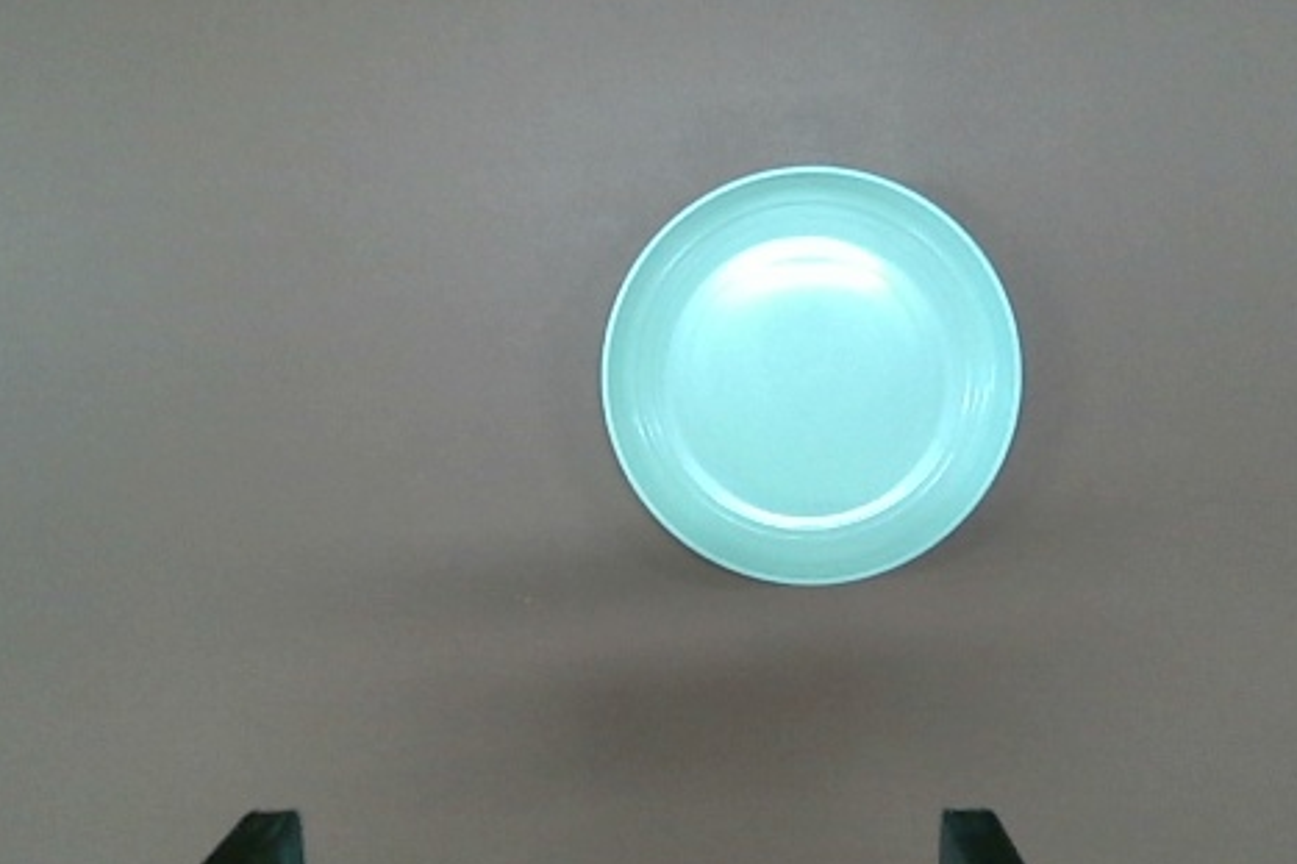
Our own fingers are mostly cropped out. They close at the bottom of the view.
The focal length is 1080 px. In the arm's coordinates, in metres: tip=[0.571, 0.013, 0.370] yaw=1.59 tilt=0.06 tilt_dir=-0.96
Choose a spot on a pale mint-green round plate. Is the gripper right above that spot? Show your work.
Pale mint-green round plate: at (809, 345)
Going straight down, the gripper lands at: (708, 461)
Error right in the picture ≈ 0.050 m
Error up in the picture ≈ 0.056 m
Picture right, in the arm's axes = (cos(yaw), sin(yaw)) = (cos(1.59), sin(1.59)) = (-0.019, 1.000)
Picture up, in the arm's axes = (-sin(yaw), cos(yaw)) = (-1.000, -0.019)
Move = error right × picture right + error up × picture up = 0.050 × (-0.019, 1.000) + 0.056 × (-1.000, -0.019) = (-0.057, 0.049) m
Target = tip + move = (0.571, 0.013) + (-0.057, 0.049) = (0.514, 0.062) m
Length of the move = √((-0.057)² + 0.049²) = 0.075 m
Lined up (within 0.02 m)? 0.075 ≥ 0.02, so no
